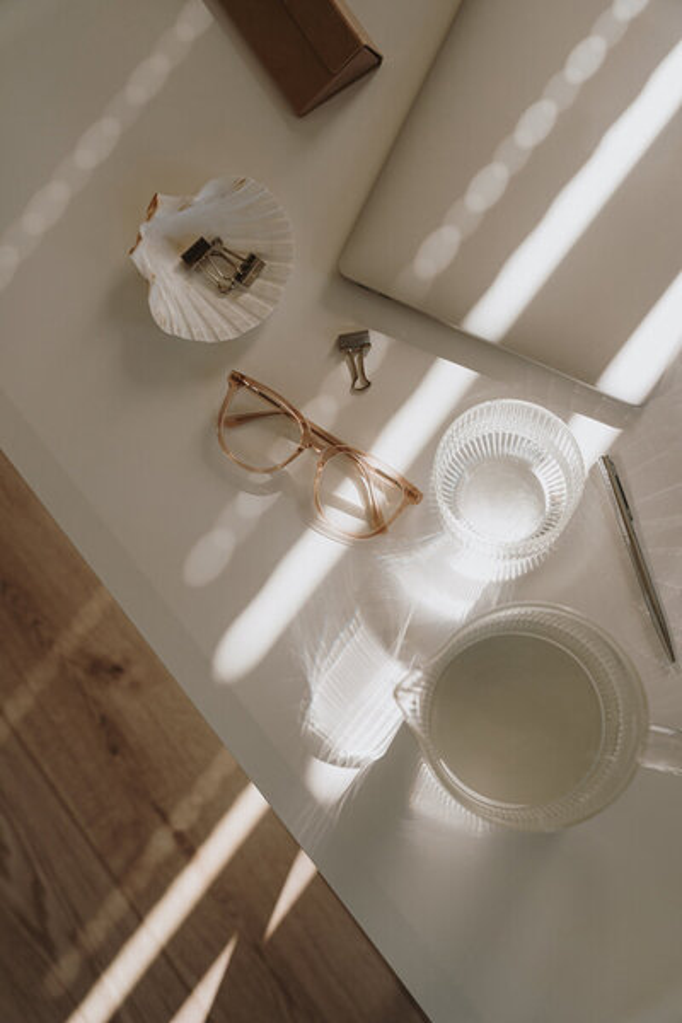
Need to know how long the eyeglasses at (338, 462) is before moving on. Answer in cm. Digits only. 13.3
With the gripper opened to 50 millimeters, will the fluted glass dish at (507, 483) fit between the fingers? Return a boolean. false
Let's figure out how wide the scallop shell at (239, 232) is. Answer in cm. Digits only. 11.1
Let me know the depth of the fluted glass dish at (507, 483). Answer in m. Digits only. 0.657
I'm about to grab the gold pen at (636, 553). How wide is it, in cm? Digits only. 0.9
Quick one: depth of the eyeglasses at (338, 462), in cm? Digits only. 66.0
